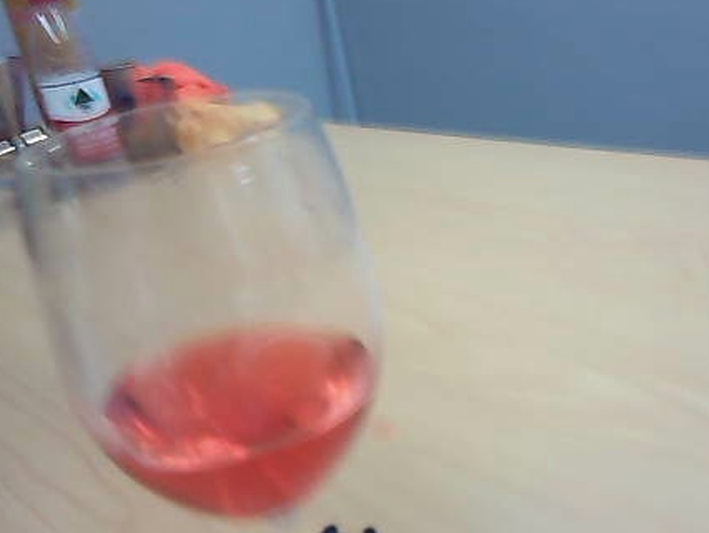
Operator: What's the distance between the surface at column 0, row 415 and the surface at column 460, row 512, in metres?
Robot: 0.300m.
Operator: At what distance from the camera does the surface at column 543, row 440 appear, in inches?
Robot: 14.2in.
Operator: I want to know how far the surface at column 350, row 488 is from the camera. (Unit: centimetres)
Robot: 35.8cm.
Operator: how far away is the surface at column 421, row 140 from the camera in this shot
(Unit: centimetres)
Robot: 87.9cm.
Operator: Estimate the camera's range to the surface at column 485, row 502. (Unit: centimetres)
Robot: 33.1cm.
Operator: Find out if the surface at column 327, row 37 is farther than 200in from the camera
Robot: No.
